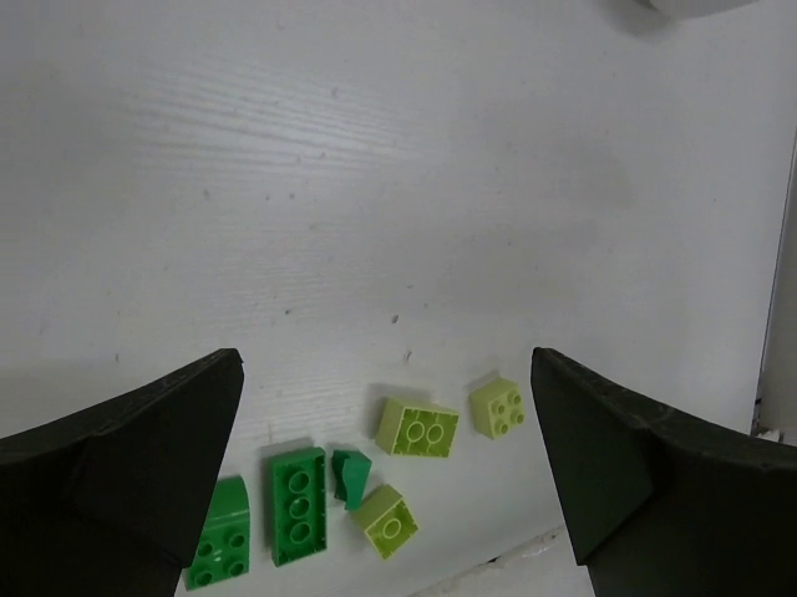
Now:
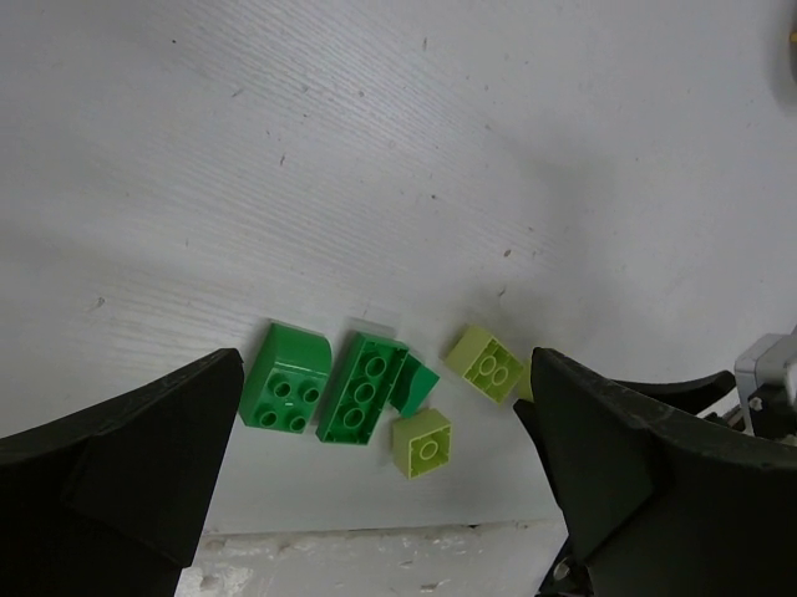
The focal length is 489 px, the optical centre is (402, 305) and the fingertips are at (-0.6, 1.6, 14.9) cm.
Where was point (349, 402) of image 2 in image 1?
[290, 520]
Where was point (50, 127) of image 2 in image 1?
out of view
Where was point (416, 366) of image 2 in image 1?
[342, 461]
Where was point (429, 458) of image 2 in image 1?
[395, 535]
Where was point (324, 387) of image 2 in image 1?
[257, 519]
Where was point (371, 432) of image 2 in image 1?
[325, 536]
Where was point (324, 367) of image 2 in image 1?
[243, 505]
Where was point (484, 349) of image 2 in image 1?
[402, 421]
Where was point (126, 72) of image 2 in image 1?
out of view
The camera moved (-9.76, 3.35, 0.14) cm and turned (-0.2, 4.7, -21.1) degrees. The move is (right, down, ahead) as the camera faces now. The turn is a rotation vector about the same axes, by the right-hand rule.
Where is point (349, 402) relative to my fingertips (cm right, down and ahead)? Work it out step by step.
In image 1: (290, 520)
Lens distortion: small
Without the rotation = (290, 520) rotated by (0.2, -4.7, 21.1) degrees = (176, 461)
Parallax in x = 176 − 349 = -173 px
Pixels from centre = 176 − 402 = -226 px
Depth = (focal length × move right − pixels from centre × move ahead) / parallax = (489 × (-9.76) − (-226) × 0.14) / (-173) = (-4772.64 − (-31.64)) / (-173) = -4741 / (-173) = 27.4 cm
Right of the camera = (x − centre x) × depth / focal length = (349 − 402) × 27.4 / 489 = -3.0 cm
Down from the camera = (y − centre y) × depth / focal length = (402 − 305) × 27.4 / 489 = 5.4 cm
From the fingertips = (right, down, depth) − fingertips = (-3.0, 5.4, 27.4) − (-0.6, 1.6, 14.9) = (-2.4, 3.8, 12.5) cm
If I closed now, would that point be between the fingertips? no
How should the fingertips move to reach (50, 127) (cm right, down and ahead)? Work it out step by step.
In image 1: out of view, so can't triangulate
Depth by eye ≈ 16.6 cm
Right of the camera ≈ -12.1 cm
Down from the camera ≈ -6.1 cm
From the fingertips = (right, down, depth) − fingertips = (-12.1, -6.1, 16.6) − (-0.6, 1.6, 14.9) = (-11.5, -7.7, 1.7) cm
If I closed now, would that point be between the fingertips? no
